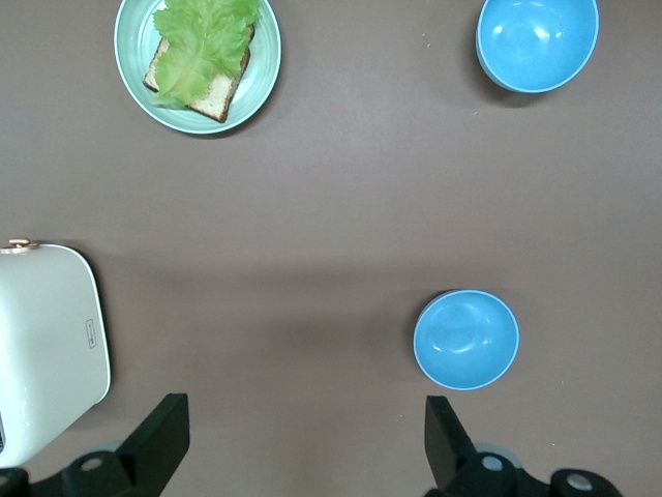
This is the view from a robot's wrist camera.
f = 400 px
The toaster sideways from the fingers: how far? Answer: Left 30.6 cm
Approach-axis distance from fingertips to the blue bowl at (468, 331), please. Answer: 38.2 cm
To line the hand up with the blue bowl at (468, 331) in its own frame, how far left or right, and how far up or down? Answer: Right 19.4 cm, then down 8.0 cm
